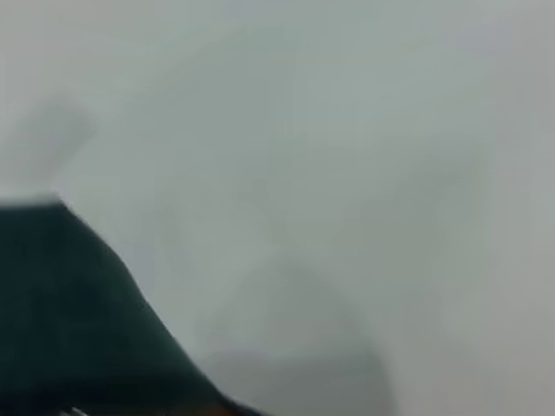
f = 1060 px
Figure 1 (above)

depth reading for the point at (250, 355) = 428 mm.
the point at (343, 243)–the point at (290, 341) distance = 50 mm.
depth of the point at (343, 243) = 449 mm.
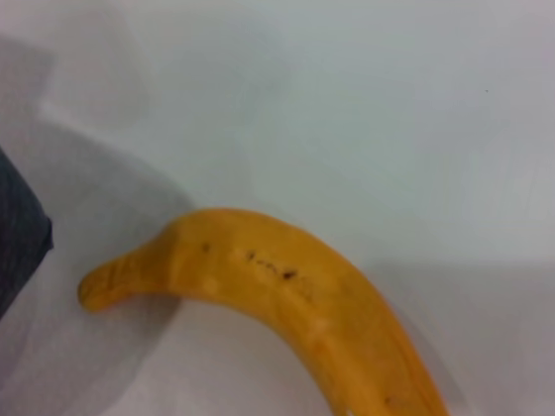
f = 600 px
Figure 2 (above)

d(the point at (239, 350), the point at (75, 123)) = 118 mm.
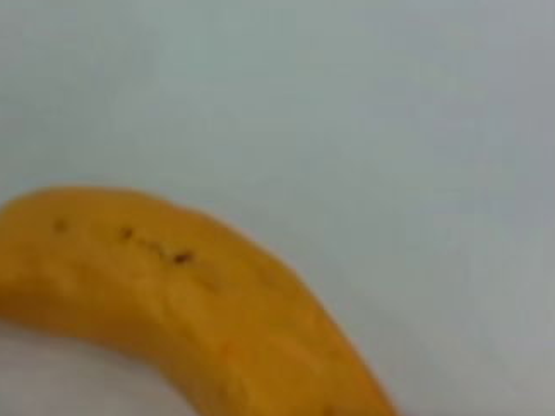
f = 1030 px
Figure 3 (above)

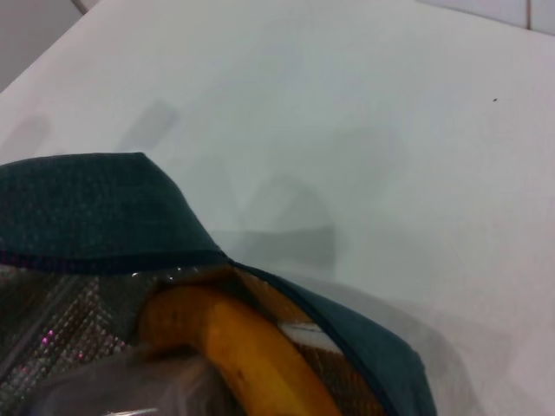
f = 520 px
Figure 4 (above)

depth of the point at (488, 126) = 370 mm.
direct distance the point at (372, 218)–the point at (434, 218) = 41 mm.
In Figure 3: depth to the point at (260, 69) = 307 mm.
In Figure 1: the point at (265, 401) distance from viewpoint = 413 mm.
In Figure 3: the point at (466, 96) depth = 314 mm.
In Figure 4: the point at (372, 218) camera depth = 362 mm.
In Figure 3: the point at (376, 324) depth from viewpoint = 268 mm.
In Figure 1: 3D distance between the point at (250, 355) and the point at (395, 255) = 72 mm.
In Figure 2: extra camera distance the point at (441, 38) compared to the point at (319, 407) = 76 mm.
